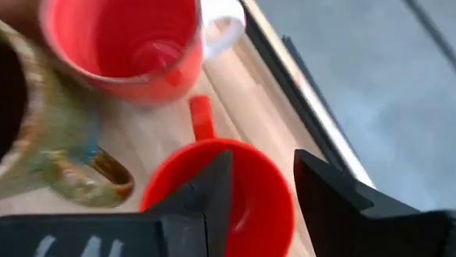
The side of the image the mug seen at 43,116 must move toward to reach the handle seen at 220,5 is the right.
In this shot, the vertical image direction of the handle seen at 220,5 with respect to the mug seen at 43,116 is up.
